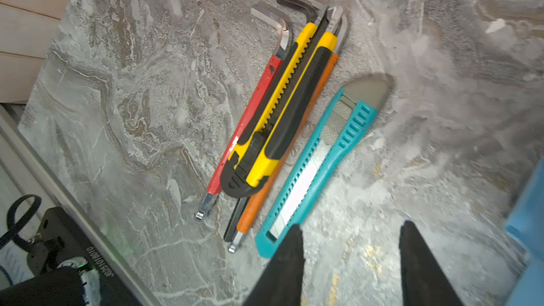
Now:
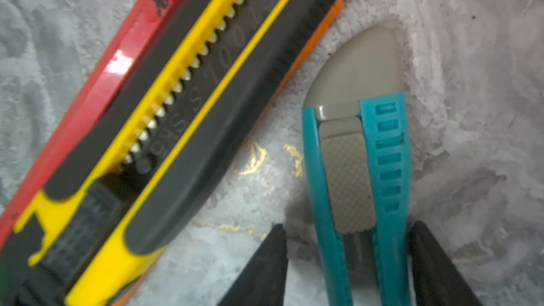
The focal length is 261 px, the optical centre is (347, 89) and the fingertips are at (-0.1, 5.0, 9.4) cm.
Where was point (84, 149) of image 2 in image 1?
[249, 125]
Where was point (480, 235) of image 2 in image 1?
[420, 152]
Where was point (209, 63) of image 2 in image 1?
[289, 85]
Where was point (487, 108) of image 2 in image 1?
[410, 86]
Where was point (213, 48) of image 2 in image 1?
[290, 80]
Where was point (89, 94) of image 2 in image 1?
[248, 109]
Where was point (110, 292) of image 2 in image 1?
[261, 175]
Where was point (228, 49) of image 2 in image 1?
[295, 80]
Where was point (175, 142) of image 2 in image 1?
[278, 116]
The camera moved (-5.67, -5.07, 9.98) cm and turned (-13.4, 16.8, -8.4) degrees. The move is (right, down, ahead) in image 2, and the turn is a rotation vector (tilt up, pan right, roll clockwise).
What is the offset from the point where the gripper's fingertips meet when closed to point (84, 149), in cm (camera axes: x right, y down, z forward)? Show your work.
Same point in image 1: (249, 125)
Lens distortion: small
Without the rotation = (249, 125) rotated by (13.4, -16.8, 8.4) degrees = (147, 41)
Parallax in y = 41 - 149 = -108 px
Pixels from centre = 41 - 89 = -48 px
Depth = (focal length · move down - pixels from centre · move ahead) / parallax = (261 · (-5.07) - (-48) · 9.98) / (-108) = (-1323.27 - (-479.04)) / (-108) = -844.23 / (-108) = 7.8 cm
Right of the camera = (x - centre x) · depth / focal length = (84 - 347) · 7.8 / 261 = -7.9 cm
Down from the camera = (y - centre y) · depth / focal length = (149 - 89) · 7.8 / 261 = 1.8 cm
From the fingertips = (right, down, depth) - fingertips = (-7.9, 1.8, 7.8) - (-0.1, 5.0, 9.4) = (-7.8, -3.2, -1.6) cm
Between the fingers? no
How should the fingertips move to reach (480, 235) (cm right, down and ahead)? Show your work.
Same point in image 1: (420, 152)
Lens distortion: small
Without the rotation = (420, 152) rotated by (13.4, -16.8, 8.4) degrees = (336, 92)
Parallax in x = 336 - 480 = -144 px
Pixels from centre = 336 - 347 = -11 px
Depth = (focal length · move right - pixels from centre · move ahead) / parallax = (261 · (-5.67) - (-11) · 9.98) / (-144) = (-1479.87 - (-109.78)) / (-144) = -1370.09 / (-144) = 9.5 cm
Right of the camera ≈ 4.9 cm
Down from the camera ≈ 5.0 cm
From the fingertips = (right, down, depth) - fingertips = (4.9, 5.0, 9.5) - (-0.1, 5.0, 9.4) = (5.0, 0.0, 0.1) cm
Between the fingers? no
